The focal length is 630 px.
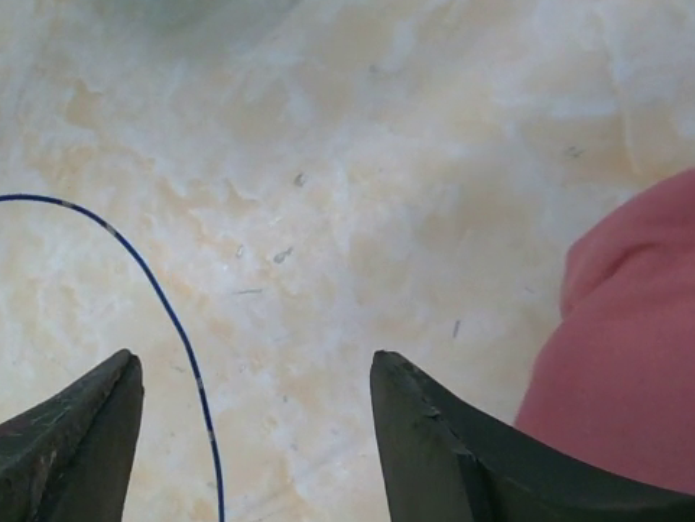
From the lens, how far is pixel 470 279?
10.41 inches

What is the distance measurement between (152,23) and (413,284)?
9.30 inches

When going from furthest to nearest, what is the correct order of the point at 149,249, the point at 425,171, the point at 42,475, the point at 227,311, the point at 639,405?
the point at 149,249 → the point at 227,311 → the point at 425,171 → the point at 639,405 → the point at 42,475

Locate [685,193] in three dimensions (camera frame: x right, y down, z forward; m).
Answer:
(0.099, -0.020, 0.196)

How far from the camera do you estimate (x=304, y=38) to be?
1.060ft

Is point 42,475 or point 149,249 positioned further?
point 149,249

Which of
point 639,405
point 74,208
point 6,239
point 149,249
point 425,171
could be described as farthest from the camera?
point 6,239

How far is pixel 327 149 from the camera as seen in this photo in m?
0.305

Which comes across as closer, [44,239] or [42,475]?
[42,475]

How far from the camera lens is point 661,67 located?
0.822 ft

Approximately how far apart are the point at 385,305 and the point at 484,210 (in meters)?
0.058

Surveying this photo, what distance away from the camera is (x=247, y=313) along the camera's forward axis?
1.003 feet

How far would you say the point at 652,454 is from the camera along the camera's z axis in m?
0.178

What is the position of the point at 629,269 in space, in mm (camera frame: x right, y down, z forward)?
(84, 3, 199)

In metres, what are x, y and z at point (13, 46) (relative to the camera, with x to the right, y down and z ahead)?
(-0.243, -0.156, 0.432)

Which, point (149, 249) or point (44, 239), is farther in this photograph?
point (44, 239)

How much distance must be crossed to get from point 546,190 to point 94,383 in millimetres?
199

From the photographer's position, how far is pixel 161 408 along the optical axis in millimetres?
317

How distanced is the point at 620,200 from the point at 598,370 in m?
0.081

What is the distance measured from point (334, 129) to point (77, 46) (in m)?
0.213

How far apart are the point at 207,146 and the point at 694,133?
8.81 inches

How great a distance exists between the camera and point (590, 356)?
0.198 meters

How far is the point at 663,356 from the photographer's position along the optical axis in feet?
0.607
